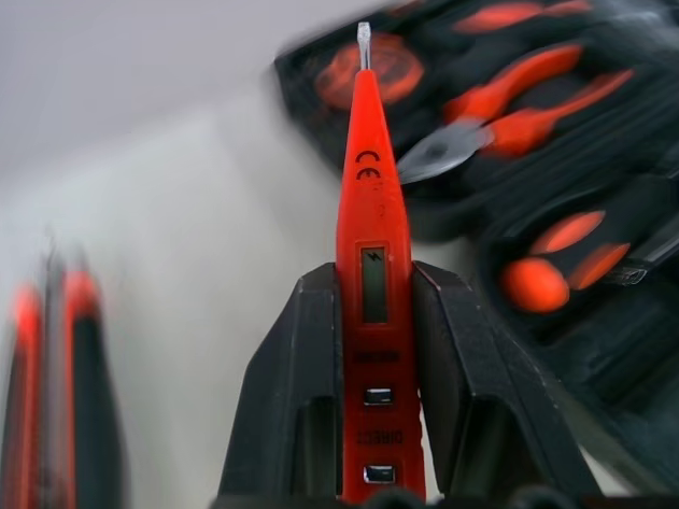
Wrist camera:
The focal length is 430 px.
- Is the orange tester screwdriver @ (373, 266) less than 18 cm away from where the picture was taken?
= yes
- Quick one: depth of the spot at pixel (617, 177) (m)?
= 0.174
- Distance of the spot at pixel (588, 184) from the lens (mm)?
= 170
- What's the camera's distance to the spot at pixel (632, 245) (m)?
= 0.160
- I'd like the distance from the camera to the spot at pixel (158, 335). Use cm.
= 15.4
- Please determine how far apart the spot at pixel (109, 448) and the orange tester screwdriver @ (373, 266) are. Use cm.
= 10.4
